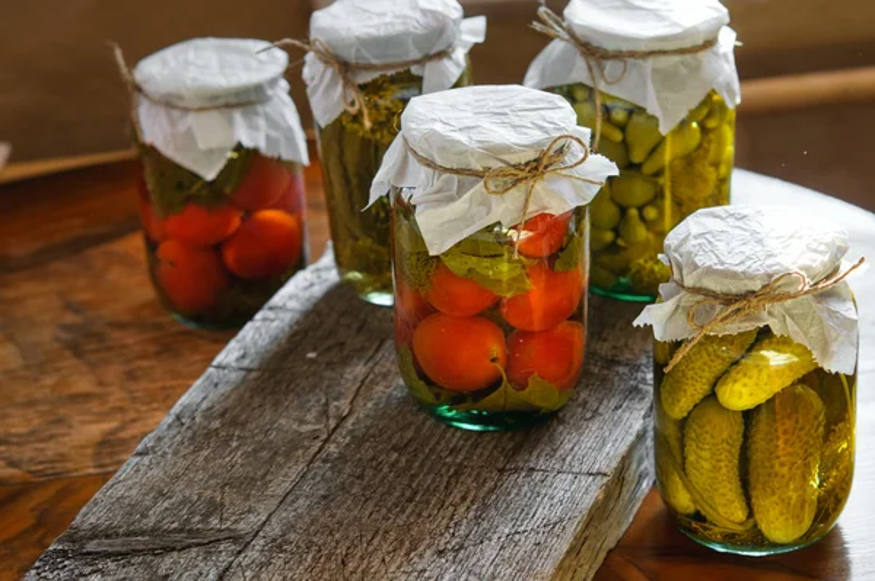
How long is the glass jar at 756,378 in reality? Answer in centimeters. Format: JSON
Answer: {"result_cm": 17.2}
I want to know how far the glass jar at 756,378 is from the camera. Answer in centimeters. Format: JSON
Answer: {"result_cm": 98.3}
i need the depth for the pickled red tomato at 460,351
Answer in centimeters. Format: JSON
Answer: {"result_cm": 105.6}
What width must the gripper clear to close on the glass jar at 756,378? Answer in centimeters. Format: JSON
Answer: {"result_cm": 10.1}
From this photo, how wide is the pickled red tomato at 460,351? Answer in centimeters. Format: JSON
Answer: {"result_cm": 5.1}
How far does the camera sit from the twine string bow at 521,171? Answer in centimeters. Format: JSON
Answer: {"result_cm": 100.2}
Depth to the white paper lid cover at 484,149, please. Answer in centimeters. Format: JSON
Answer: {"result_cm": 99.9}
